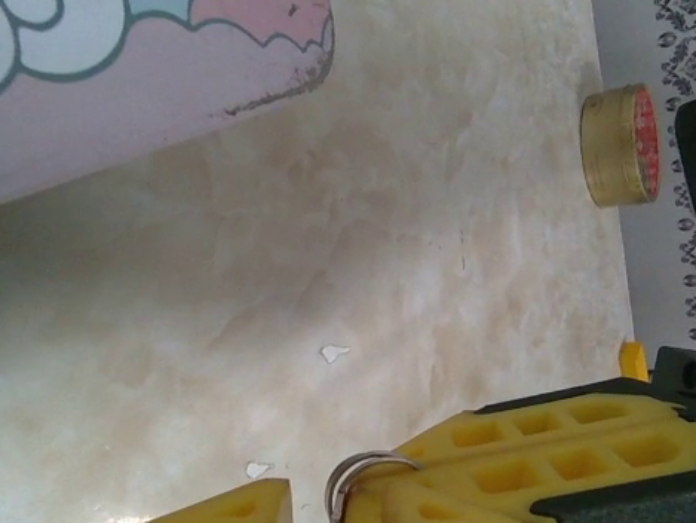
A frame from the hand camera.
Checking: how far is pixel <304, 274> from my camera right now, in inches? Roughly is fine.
approx. 8 inches
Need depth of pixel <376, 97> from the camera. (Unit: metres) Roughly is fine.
approx. 0.25 metres
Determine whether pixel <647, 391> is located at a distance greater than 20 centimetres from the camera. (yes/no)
no
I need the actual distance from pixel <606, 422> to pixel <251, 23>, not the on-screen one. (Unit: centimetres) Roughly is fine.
approx. 9 centimetres
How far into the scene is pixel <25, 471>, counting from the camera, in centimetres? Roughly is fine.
approx. 13 centimetres
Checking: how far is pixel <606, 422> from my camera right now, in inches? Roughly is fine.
approx. 4 inches
